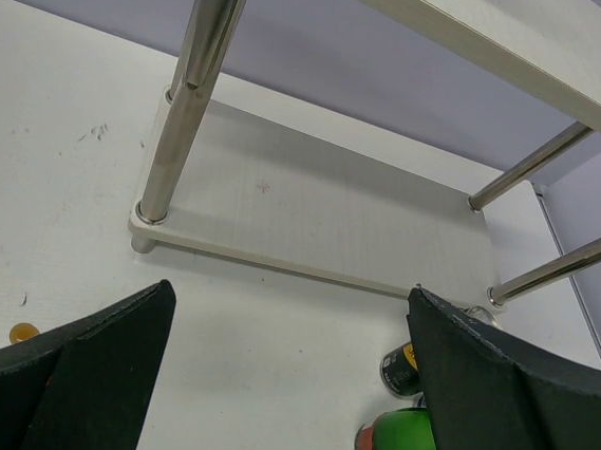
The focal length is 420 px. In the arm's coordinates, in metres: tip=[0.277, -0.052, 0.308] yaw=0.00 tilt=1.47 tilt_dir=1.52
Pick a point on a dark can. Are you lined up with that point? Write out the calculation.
Dark can: at (397, 364)
Where the gripper would land if lowered straight down: (152, 421)
Gap right in the image: about 0.254 m
Gap up in the image: about 0.079 m
Image right, in the arm's axes = (cos(yaw), sin(yaw)) = (cos(0.00), sin(0.00)) = (1.000, 0.000)
Image up, in the arm's axes = (-sin(yaw), cos(yaw)) = (0.000, 1.000)
Move = gap right * image right + gap up * image up = 0.254 * (1.000, 0.000) + 0.079 * (0.000, 1.000) = (0.254, 0.079) m
Goal = tip + move = (0.277, -0.052) + (0.254, 0.079) = (0.531, 0.027) m
Distance to move = sqrt(0.254^2 + 0.079^2) = 0.266 m
Lined up (within 0.02 m)? 0.266 >= 0.02, so no
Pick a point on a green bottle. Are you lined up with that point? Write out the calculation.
Green bottle: at (395, 449)
Where the gripper would land if lowered straight down: (152, 421)
Gap right in the image: about 0.217 m
Gap up in the image: about -0.016 m
Image right, in the arm's axes = (cos(yaw), sin(yaw)) = (cos(0.00), sin(0.00)) = (1.000, 0.000)
Image up, in the arm's axes = (-sin(yaw), cos(yaw)) = (0.000, 1.000)
Move = gap right * image right + gap up * image up = 0.217 * (1.000, 0.000) + (-0.016) * (0.000, 1.000) = (0.217, -0.016) m
Goal = tip + move = (0.277, -0.052) + (0.217, -0.016) = (0.494, -0.068) m
Distance to move = sqrt(0.217^2 + (-0.016)^2) = 0.218 m
Lined up (within 0.02 m)? 0.218 >= 0.02, so no
